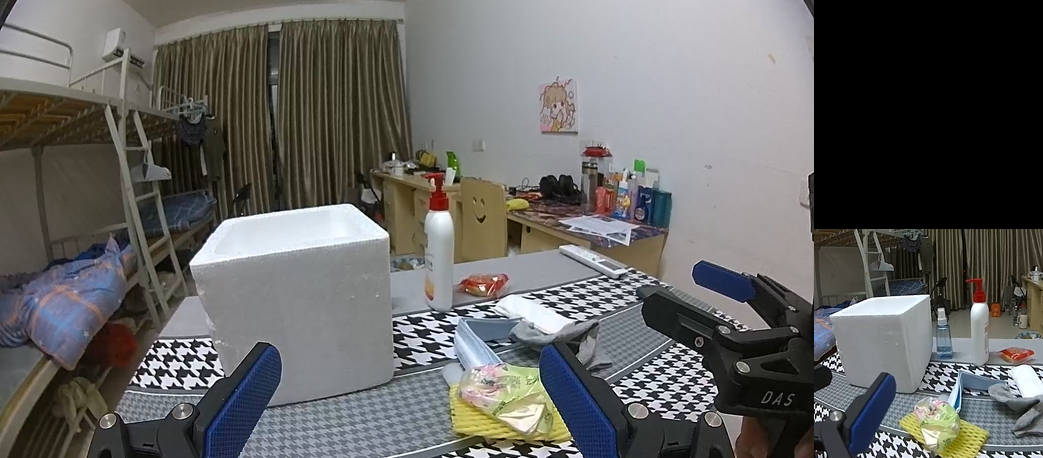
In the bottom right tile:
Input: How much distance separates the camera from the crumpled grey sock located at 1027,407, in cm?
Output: 25.0 cm.
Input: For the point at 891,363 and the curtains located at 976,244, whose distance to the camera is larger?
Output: The curtains located at 976,244.
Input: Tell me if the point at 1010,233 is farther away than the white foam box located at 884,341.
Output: Yes.
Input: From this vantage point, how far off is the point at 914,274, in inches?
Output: 156.5 in.
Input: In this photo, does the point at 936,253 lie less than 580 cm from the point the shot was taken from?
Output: Yes.
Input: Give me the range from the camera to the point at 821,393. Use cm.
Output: 38.2 cm.
